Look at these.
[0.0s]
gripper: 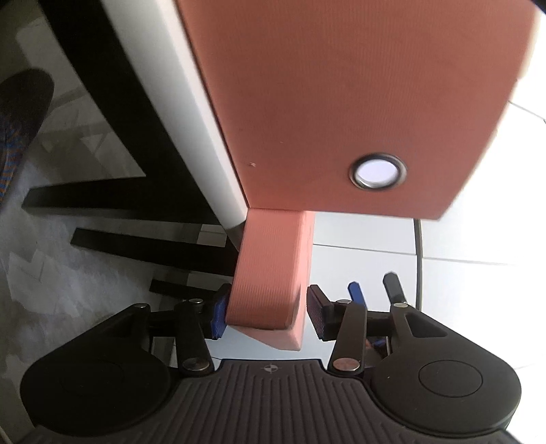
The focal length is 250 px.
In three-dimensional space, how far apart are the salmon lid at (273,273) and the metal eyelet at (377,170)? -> 72 millimetres
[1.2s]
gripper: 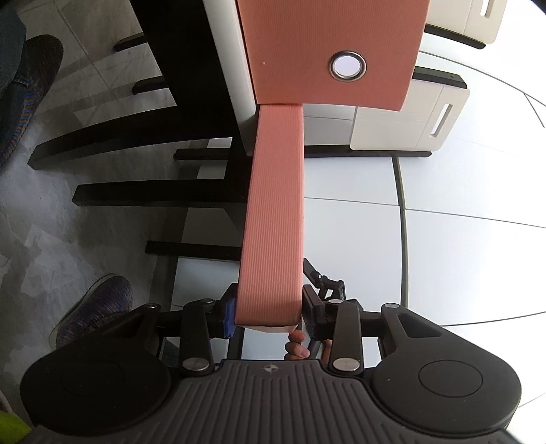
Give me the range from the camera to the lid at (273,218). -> 144 millimetres
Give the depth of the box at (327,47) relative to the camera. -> 129 millimetres
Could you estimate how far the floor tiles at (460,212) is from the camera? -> 674 millimetres
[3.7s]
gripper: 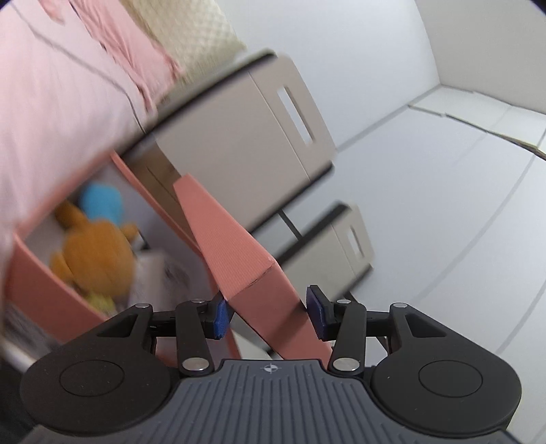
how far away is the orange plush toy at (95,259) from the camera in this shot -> 253 millimetres
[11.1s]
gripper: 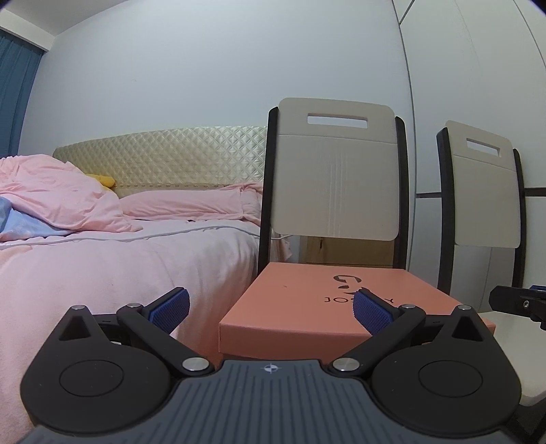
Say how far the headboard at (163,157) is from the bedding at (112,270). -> 1258 millimetres
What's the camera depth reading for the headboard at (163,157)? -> 1316 millimetres
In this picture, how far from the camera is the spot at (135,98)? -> 1415 millimetres
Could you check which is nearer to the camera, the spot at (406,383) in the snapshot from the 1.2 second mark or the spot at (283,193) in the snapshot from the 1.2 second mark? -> The spot at (406,383) in the snapshot from the 1.2 second mark
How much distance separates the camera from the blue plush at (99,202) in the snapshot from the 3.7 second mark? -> 315 millimetres
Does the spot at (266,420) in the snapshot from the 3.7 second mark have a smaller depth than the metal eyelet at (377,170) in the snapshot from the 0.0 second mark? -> Yes
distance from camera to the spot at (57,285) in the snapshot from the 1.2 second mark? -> 366 millimetres
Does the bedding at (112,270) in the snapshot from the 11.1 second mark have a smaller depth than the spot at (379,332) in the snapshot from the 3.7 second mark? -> No
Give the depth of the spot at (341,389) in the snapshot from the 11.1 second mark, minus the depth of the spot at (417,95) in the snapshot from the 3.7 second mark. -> -1521 millimetres
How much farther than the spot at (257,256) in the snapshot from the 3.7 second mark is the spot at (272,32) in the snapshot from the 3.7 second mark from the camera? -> 934 millimetres
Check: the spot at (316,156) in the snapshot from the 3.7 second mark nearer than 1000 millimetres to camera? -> Yes
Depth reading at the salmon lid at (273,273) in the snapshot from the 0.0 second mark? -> 130 millimetres
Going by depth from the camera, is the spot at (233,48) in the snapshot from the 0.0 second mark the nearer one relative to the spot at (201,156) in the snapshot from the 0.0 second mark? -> Yes
